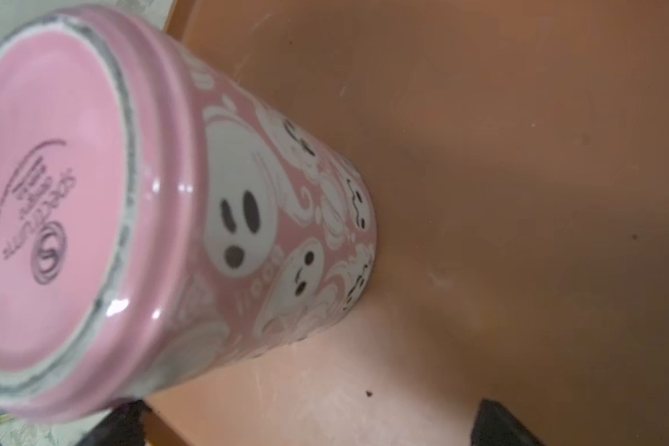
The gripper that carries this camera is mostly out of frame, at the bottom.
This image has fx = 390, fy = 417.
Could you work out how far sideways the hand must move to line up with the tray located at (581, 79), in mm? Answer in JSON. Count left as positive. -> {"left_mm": -101}
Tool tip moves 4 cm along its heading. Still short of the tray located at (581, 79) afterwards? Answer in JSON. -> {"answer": true}
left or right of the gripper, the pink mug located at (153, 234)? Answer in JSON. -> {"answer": "left"}
